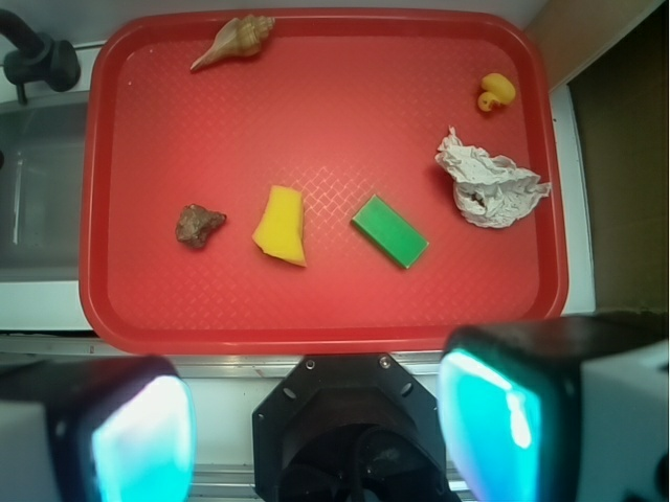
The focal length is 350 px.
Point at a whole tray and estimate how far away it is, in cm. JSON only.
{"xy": [315, 315], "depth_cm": 28.7}
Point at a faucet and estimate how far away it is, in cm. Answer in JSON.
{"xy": [37, 58], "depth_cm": 27.3}
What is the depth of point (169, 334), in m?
0.28
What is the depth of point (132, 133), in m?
0.30
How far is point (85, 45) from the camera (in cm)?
30.9
